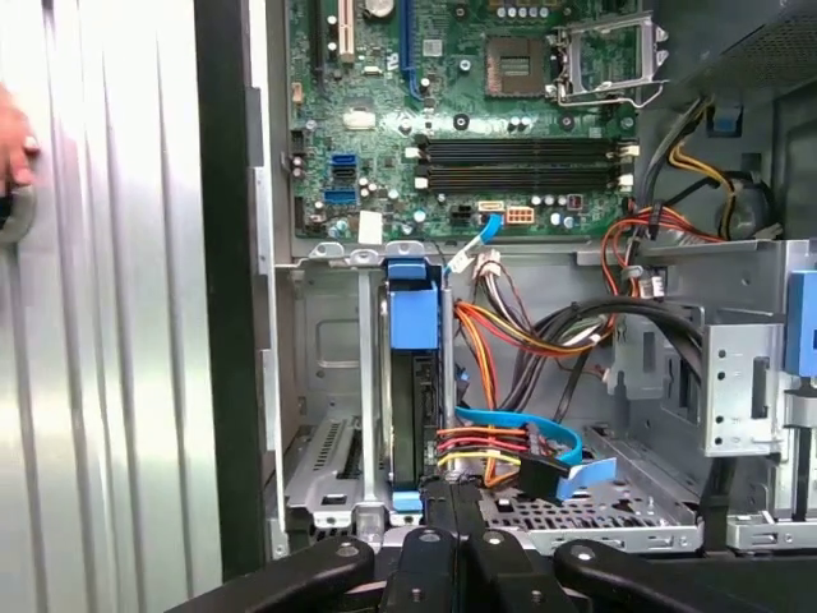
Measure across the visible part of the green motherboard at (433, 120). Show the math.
Real size ≈ 24.3 cm
Opposite edges: (291, 120), (636, 120)
Apparent size = 636 − 291 = 345 px
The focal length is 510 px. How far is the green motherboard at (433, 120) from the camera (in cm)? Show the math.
Depth = focal length × real size ÷ apparent size = 510 × 24.3 ÷ 345 = 35.9 cm
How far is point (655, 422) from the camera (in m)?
0.340
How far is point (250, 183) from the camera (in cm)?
20.5
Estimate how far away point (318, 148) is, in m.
0.353
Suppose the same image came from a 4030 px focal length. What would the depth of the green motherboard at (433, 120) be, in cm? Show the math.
Depth = focal length × real size ÷ apparent size = 4030 × 24.3 ÷ 345 = 283.9 cm
